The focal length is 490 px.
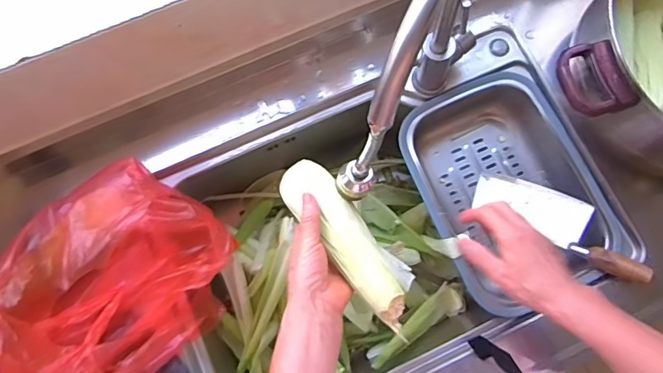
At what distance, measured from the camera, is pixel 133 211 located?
0.66 metres

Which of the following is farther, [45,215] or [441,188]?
[441,188]

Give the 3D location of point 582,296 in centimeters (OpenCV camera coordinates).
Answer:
(25.5, 11.1, 48.8)

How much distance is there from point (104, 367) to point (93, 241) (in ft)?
0.50

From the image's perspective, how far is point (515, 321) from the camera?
2.206ft

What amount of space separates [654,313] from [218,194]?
1509 millimetres

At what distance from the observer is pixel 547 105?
73.9cm

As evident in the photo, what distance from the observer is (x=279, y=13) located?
64.4 cm

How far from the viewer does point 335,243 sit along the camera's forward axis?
0.55m

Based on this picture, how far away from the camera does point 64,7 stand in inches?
23.87

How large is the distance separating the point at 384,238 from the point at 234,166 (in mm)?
294

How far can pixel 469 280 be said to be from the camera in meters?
0.70

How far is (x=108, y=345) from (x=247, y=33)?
1.416 ft

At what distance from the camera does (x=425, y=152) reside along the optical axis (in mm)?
811

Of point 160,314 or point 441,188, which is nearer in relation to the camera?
point 160,314

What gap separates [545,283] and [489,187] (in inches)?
12.34

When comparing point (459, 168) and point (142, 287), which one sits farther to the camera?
point (459, 168)

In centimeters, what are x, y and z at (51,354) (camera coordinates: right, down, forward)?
(-31.5, 18.8, 58.6)

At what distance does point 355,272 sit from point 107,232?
34.2cm

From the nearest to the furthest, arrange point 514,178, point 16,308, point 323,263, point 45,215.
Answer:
1. point 323,263
2. point 16,308
3. point 45,215
4. point 514,178

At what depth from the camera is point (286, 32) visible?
2.206ft

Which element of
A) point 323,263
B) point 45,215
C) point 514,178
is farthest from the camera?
point 514,178

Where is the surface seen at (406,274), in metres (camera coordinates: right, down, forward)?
(0.083, 0.096, 0.537)
